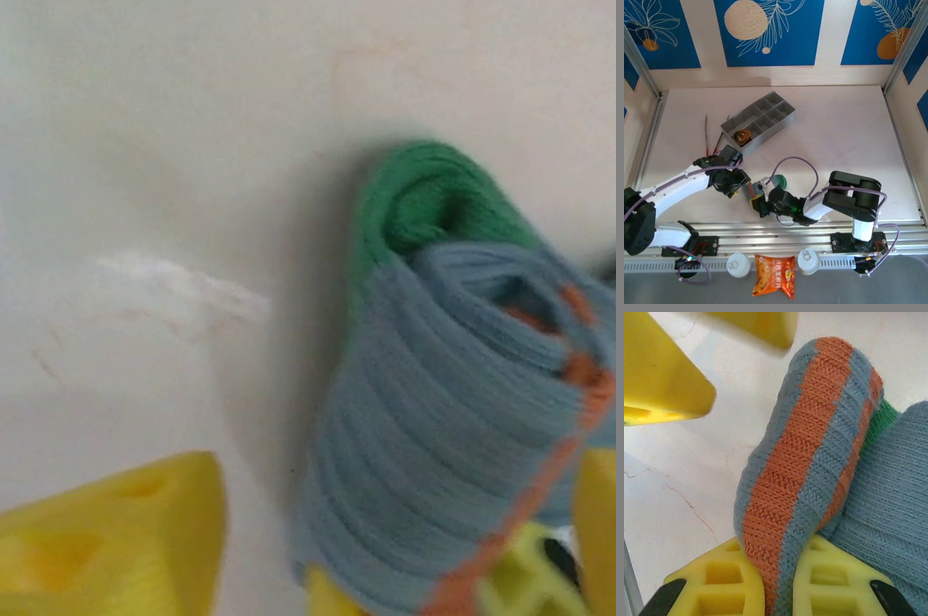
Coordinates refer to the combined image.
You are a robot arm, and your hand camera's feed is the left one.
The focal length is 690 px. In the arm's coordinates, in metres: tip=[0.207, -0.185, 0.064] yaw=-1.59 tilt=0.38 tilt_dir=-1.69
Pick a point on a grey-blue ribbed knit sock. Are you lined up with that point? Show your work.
Grey-blue ribbed knit sock: at (455, 390)
Going straight down, the gripper lands at: (299, 298)
Offset right in the image ≈ 0.016 m
Offset up in the image ≈ 0.000 m
Image right, in the arm's axes = (cos(yaw), sin(yaw)) = (cos(-1.59), sin(-1.59)) = (-0.019, -1.000)
Image up, in the arm's axes = (-sin(yaw), cos(yaw)) = (1.000, -0.019)
Move = offset right · image right + offset up · image up = 0.016 · (-0.019, -1.000) + 0.000 · (1.000, -0.019) = (0.000, -0.016) m
Target = tip + move = (0.207, -0.185) + (0.000, -0.016) = (0.207, -0.201) m
Distance to move = √(0.000² + (-0.016)²) = 0.016 m
Lined up (within 0.02 m)? 0.016 < 0.02, so yes
